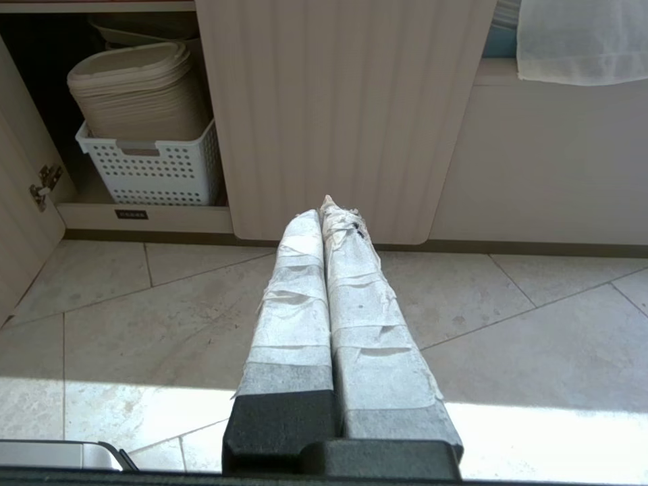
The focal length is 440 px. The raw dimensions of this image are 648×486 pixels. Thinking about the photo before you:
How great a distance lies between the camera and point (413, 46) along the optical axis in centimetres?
62.3

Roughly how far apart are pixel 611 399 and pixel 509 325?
0.188 metres

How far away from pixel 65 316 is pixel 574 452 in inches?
36.26

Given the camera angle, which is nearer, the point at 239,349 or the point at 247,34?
the point at 247,34

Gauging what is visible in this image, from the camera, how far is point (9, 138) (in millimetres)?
733

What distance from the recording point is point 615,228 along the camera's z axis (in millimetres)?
898

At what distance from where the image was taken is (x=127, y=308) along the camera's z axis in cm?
83.9

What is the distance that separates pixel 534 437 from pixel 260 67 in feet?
2.312

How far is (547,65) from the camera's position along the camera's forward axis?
2.202 feet

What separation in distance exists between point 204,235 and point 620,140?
793mm

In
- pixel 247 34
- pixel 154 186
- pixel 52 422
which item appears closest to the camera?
pixel 247 34

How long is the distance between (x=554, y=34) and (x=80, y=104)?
79.0 centimetres

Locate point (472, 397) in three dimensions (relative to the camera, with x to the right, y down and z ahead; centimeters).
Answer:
(24.1, 25.5, 73.1)

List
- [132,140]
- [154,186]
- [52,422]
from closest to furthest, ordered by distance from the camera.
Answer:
[52,422] < [132,140] < [154,186]

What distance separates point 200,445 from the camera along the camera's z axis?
2.176ft

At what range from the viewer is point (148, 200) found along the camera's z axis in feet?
2.926

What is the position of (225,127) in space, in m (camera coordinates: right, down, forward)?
(-0.168, -0.194, 0.721)

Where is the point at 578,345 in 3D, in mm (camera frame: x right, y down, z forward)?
(454, 185, 811)

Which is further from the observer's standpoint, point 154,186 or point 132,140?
point 154,186

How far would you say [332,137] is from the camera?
734 millimetres

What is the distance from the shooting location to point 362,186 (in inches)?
31.89

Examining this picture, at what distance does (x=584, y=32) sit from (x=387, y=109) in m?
0.289
